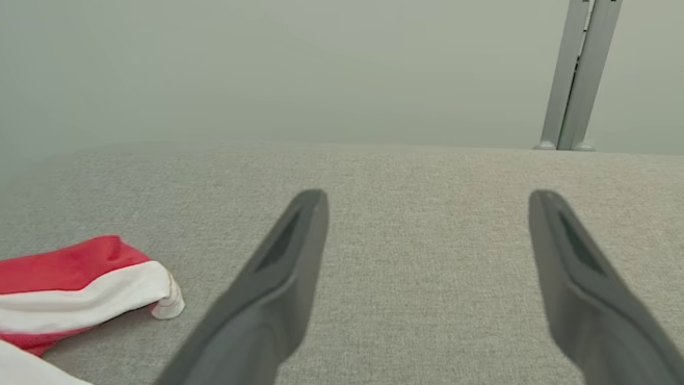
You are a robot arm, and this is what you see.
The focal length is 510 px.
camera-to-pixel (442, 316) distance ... 0.291 m
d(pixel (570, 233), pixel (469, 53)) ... 0.689 m
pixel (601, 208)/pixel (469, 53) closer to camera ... pixel (601, 208)
